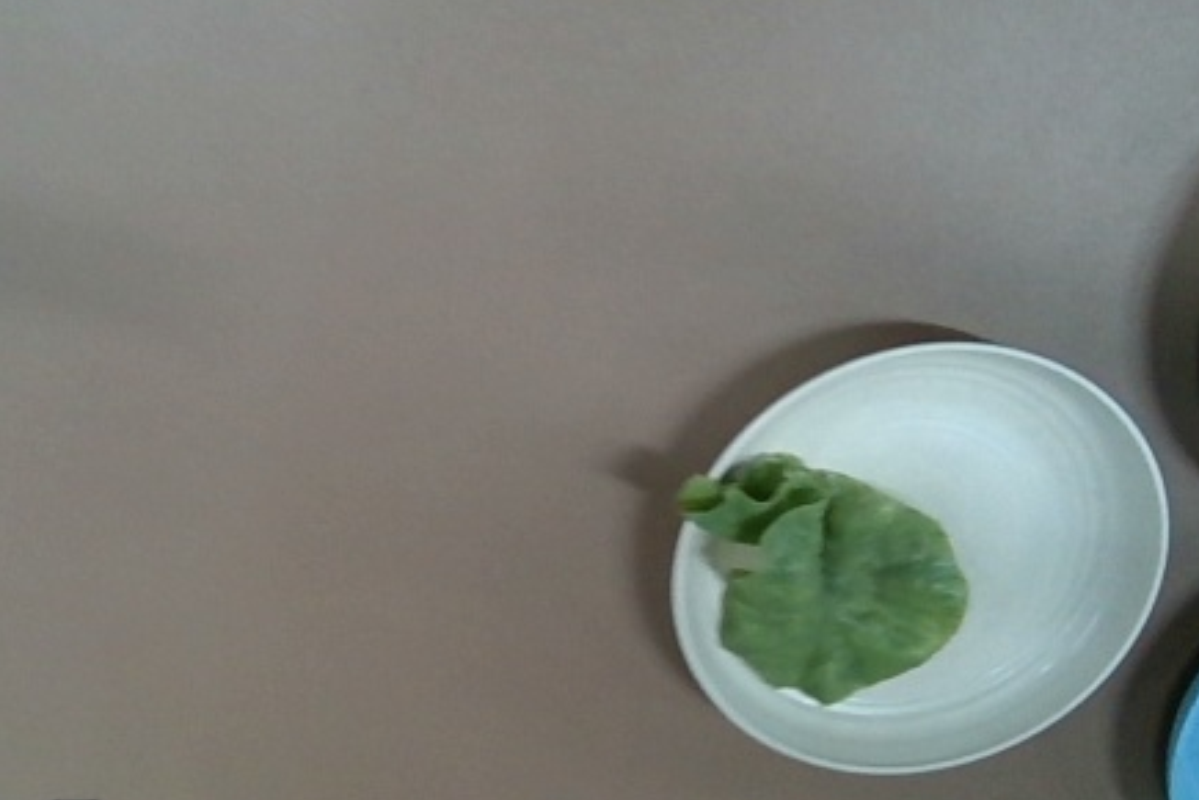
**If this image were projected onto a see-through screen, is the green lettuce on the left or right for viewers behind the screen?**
left

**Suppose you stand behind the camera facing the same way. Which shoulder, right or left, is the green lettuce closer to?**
right

